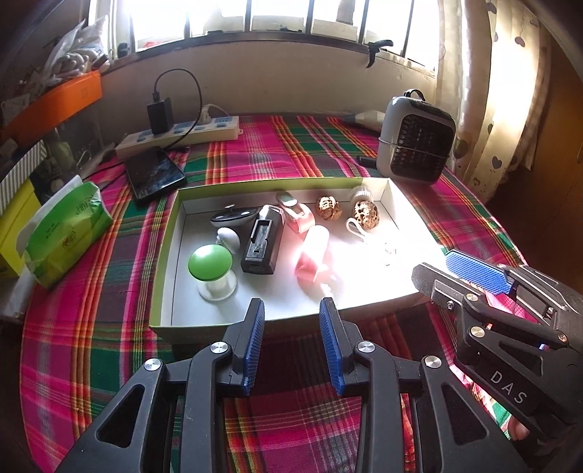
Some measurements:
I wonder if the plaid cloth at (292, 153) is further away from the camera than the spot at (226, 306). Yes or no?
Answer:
Yes.
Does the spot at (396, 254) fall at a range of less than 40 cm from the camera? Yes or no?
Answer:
Yes.
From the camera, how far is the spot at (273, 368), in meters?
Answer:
The depth is 0.141 m.
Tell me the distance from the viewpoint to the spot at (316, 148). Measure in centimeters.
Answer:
Somewhere near 35.9 cm.
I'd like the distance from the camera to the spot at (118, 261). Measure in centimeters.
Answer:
Around 18.3 cm.
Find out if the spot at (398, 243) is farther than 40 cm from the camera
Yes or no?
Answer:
No.
